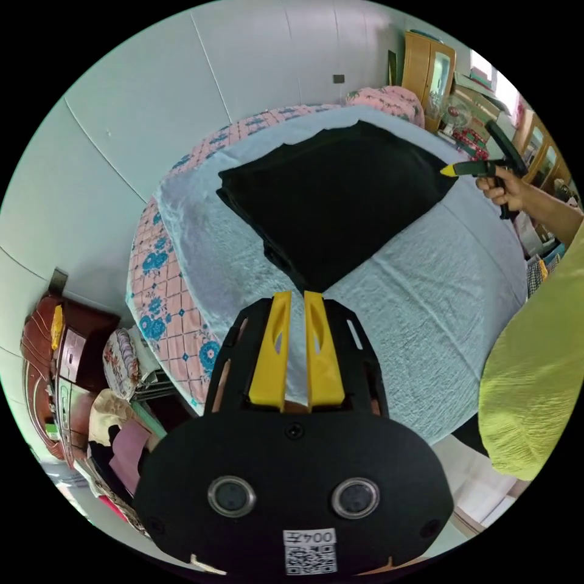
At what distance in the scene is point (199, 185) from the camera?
1.357 ft

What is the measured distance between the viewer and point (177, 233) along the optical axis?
339 millimetres

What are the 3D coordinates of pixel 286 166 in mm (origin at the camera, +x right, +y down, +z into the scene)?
(-20, -325, 357)

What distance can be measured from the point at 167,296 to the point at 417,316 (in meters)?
0.502

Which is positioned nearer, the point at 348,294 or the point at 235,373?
the point at 235,373

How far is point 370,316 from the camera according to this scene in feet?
0.874

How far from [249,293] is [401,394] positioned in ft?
1.019

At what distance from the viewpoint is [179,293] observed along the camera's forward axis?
31.9 centimetres

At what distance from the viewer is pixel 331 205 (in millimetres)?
308

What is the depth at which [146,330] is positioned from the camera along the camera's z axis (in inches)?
11.97

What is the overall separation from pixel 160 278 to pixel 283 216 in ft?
1.050

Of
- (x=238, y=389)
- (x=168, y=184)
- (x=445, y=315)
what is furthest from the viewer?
(x=168, y=184)

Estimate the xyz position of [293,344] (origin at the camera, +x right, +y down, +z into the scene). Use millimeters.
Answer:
(-1, 75, 262)

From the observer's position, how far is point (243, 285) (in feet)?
0.987

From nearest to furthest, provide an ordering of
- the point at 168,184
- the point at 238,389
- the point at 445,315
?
the point at 238,389 → the point at 445,315 → the point at 168,184

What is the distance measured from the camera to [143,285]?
34.0cm

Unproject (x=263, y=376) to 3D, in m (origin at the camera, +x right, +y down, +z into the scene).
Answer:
(-0.013, 0.034, 0.068)

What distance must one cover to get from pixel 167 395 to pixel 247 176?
46.52 inches

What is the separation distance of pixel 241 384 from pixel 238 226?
35.3 cm

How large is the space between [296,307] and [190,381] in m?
0.244

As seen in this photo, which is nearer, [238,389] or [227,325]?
[238,389]

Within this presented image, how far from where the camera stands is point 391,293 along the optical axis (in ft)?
0.895

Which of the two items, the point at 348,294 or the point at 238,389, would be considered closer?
the point at 238,389
